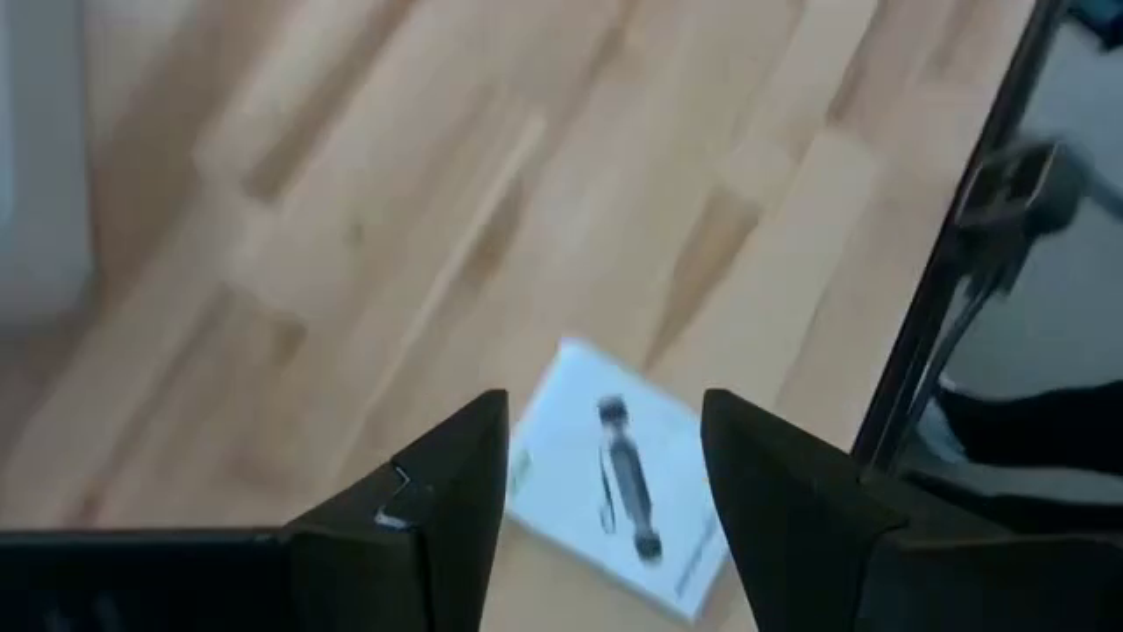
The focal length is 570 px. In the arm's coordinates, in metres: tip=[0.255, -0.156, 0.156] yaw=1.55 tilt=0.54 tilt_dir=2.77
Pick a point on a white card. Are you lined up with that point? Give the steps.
White card: pixel (606, 481)
Going straight down, the gripper lands at: (516, 413)
Offset right in the image: about 0.044 m
Offset up in the image: about -0.033 m
Image right, in the arm's axes = (cos(yaw), sin(yaw)) = (cos(1.55), sin(1.55)) = (0.021, 1.000)
Image up, in the arm's axes = (-sin(yaw), cos(yaw)) = (-1.000, 0.021)
Move = offset right * image right + offset up * image up = 0.044 * (0.021, 1.000) + (-0.033) * (-1.000, 0.021) = (0.034, 0.043) m
Target = tip + move = (0.255, -0.156) + (0.034, 0.043) = (0.289, -0.113) m
Length of the move = sqrt(0.034^2 + 0.043^2) = 0.055 m
Lined up (within 0.02 m)? 0.055 >= 0.02, so no
